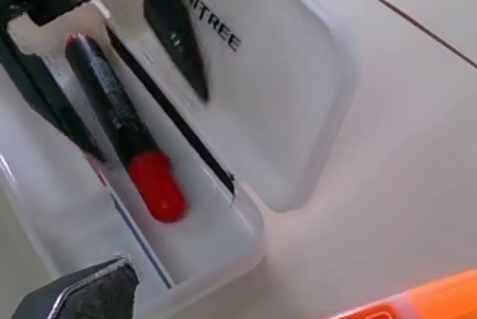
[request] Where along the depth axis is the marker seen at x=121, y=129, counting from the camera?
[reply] Roughly 11 in.
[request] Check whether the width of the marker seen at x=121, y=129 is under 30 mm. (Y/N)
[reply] Y
